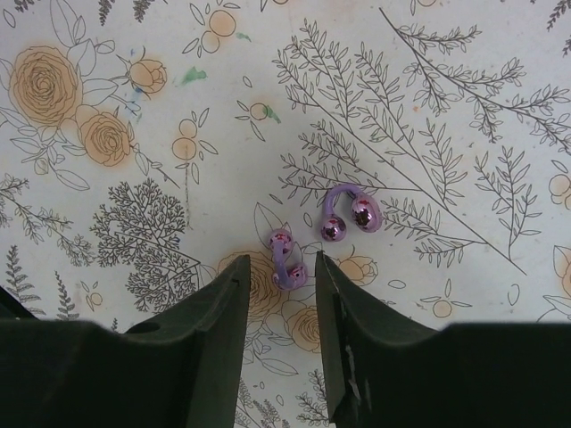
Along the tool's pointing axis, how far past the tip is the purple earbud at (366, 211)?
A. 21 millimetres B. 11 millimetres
A.

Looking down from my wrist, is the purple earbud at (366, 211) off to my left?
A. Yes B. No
B.

